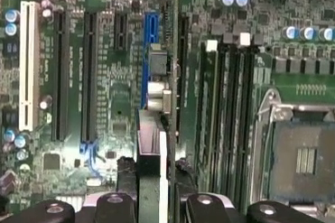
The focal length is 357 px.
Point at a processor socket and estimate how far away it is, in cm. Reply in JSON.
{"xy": [306, 161], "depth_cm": 25.6}
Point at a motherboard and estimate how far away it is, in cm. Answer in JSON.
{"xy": [109, 66], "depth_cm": 24.8}
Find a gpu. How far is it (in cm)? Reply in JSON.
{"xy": [151, 200], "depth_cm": 12.7}
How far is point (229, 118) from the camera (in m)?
0.250
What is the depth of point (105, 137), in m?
0.252
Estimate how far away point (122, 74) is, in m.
0.249
